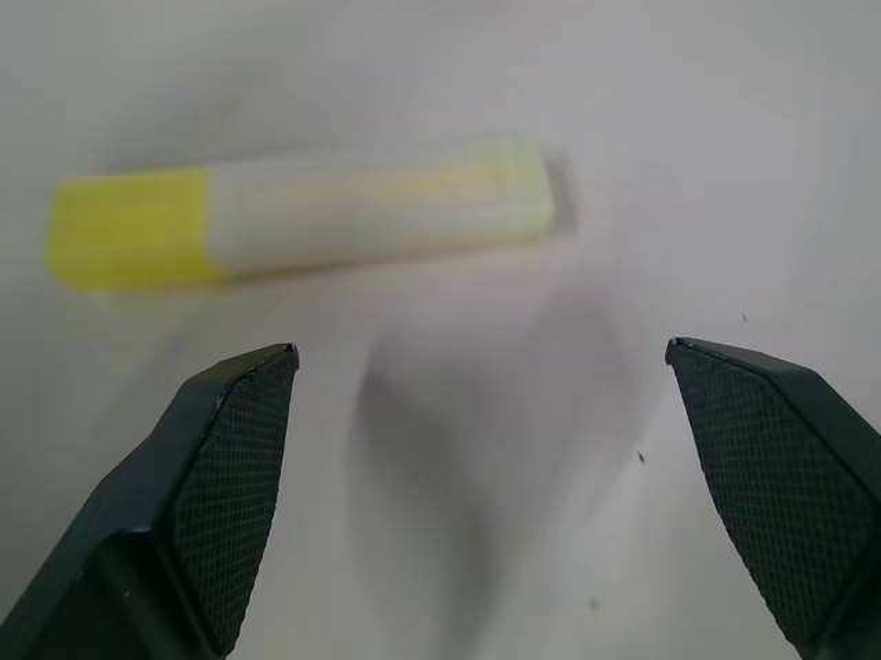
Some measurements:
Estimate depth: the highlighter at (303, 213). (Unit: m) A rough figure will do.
approximately 0.12 metres

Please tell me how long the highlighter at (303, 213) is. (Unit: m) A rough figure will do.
approximately 0.12 metres

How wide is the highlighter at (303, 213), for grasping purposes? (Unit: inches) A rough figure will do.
approximately 1 inch

